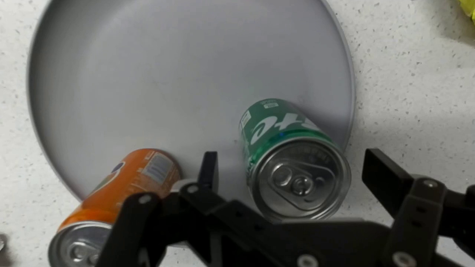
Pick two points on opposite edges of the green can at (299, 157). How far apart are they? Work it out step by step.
Actual size ≈ 5.2 cm
Opposite edges: (247, 164), (341, 152)
Apparent size = √((341 − 247)² + (164 − 152)²) = 95 px
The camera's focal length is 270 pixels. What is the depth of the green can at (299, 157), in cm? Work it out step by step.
Depth = focal length × actual size / apparent size = 270 × 5.2 / 95 = 14.8 cm
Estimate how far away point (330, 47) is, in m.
0.224
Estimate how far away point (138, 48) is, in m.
0.217
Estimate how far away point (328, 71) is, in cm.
23.0
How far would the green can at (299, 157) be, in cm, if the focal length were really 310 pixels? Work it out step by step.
Depth = focal length × actual size / apparent size = 310 × 5.2 / 95 = 17.0 cm
